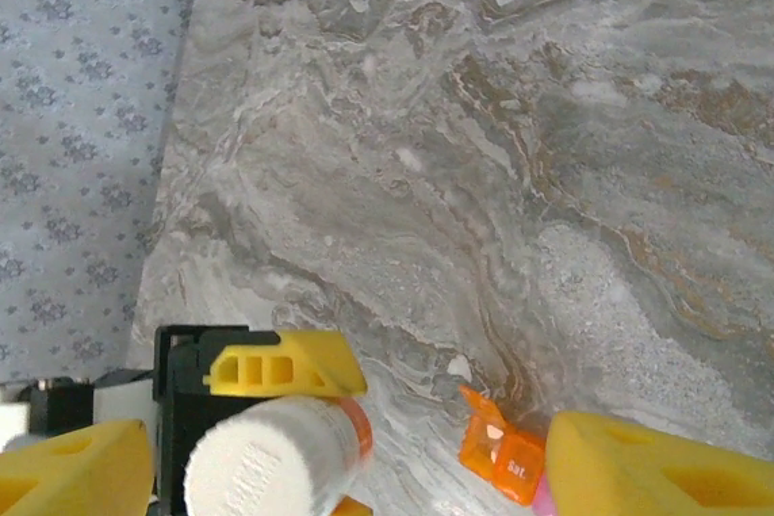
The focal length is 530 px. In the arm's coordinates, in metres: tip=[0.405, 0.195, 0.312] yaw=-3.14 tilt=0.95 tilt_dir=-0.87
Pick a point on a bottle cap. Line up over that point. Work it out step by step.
Bottle cap: at (264, 476)
Where the gripper would land: (685, 382)
Error right in the picture ≈ -0.060 m
Error up in the picture ≈ -0.017 m
Picture right, in the arm's axes = (cos(yaw), sin(yaw)) = (cos(-3.14), sin(-3.14)) = (-1.000, -0.002)
Picture up, in the arm's axes = (-sin(yaw), cos(yaw)) = (0.002, -1.000)
Move = error right · picture right + error up · picture up = -0.060 · (-1.000, -0.002) + (-0.017) · (0.002, -1.000) = (0.060, 0.017) m
Goal = tip + move = (0.405, 0.195) + (0.060, 0.017) = (0.465, 0.212) m
Length of the move = √(0.060² + 0.017²) = 0.062 m
Lined up already (within 0.02 m)? 0.062 ≥ 0.02, so no
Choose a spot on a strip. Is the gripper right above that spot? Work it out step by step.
Strip: at (513, 458)
Where the gripper would land: (685, 382)
Error right in the picture ≈ -0.101 m
Error up in the picture ≈ -0.047 m
Picture right, in the arm's axes = (cos(yaw), sin(yaw)) = (cos(-3.14), sin(-3.14)) = (-1.000, -0.002)
Picture up, in the arm's axes = (-sin(yaw), cos(yaw)) = (0.002, -1.000)
Move = error right · picture right + error up · picture up = -0.101 · (-1.000, -0.002) + (-0.047) · (0.002, -1.000) = (0.101, 0.047) m
Goal = tip + move = (0.405, 0.195) + (0.101, 0.047) = (0.506, 0.242) m
Length of the move = √(0.101² + 0.047²) = 0.111 m
Lined up (within 0.02 m)? 0.111 ≥ 0.02, so no
